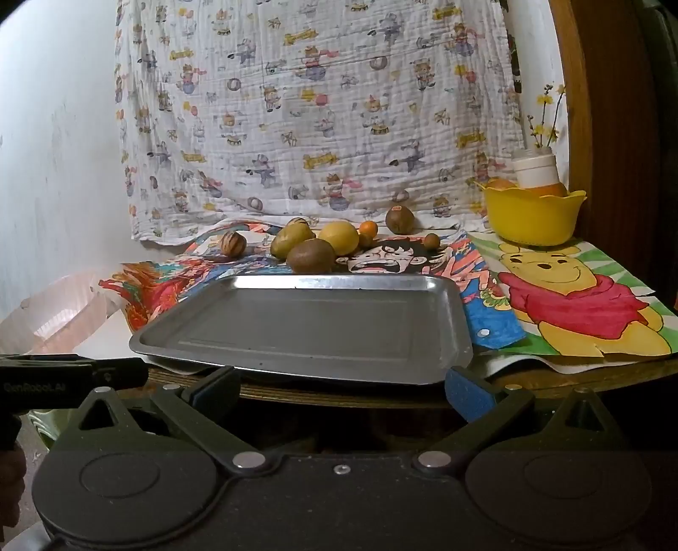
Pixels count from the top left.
Give the pixel coordinates of a yellow bowl. Return JSON. -> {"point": [532, 218]}
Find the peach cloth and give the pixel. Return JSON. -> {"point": null}
What depth would a depth sensor at the camera report for the brown kiwi at x=310, y=255? (in centimetres) A rough figure will do. Return JSON. -> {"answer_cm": 42}
Does this frame include the white jar? Return JSON. -> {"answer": true}
How far off is the bare metal tray at x=314, y=322 from whoever took this picture? (in centimetres) A rough figure will do. Return JSON. -> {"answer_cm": 31}
